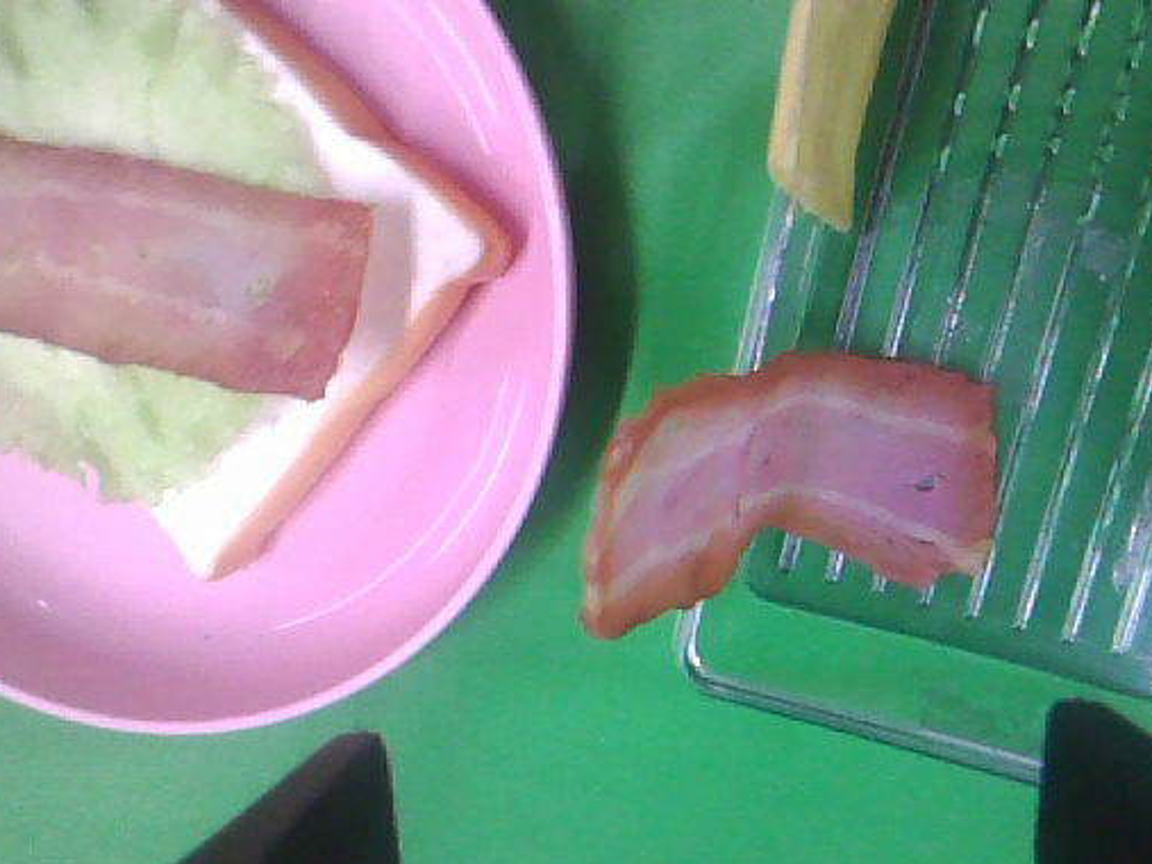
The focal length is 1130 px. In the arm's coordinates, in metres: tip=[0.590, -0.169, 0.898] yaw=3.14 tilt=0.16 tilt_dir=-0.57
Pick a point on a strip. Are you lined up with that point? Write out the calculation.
Strip: pixel (121, 260)
Going straight down, the gripper lands at: (757, 515)
Gap right in the image ~ -0.141 m
Gap up in the image ~ 0.045 m
Image right, in the arm's axes = (cos(yaw), sin(yaw)) = (cos(3.14), sin(3.14)) = (-1.000, 0.002)
Image up, in the arm's axes = (-sin(yaw), cos(yaw)) = (-0.002, -1.000)
Move = gap right * image right + gap up * image up = -0.141 * (-1.000, 0.002) + 0.045 * (-0.002, -1.000) = (0.141, -0.045) m
Target = tip + move = (0.590, -0.169) + (0.141, -0.045) = (0.731, -0.214) m
Length of the move = sqrt(0.141**2 + (-0.045)**2) = 0.148 m
Lined up (within 0.02 m)? 0.148 >= 0.02, so no
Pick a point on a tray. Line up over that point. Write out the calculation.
Tray: pixel (1096, 171)
Going straight down, the gripper lands at: (757, 515)
Gap right in the image ~ 0.068 m
Gap up in the image ~ 0.065 m
Image right, in the arm's axes = (cos(yaw), sin(yaw)) = (cos(3.14), sin(3.14)) = (-1.000, 0.002)
Image up, in the arm's axes = (-sin(yaw), cos(yaw)) = (-0.002, -1.000)
Move = gap right * image right + gap up * image up = 0.068 * (-1.000, 0.002) + 0.065 * (-0.002, -1.000) = (-0.068, -0.065) m
Target = tip + move = (0.590, -0.169) + (-0.068, -0.065) = (0.522, -0.234) m
Length of the move = sqrt((-0.068)**2 + (-0.065)**2) = 0.094 m
Lined up before moving (within 0.02 m)? 0.094 >= 0.02, so no
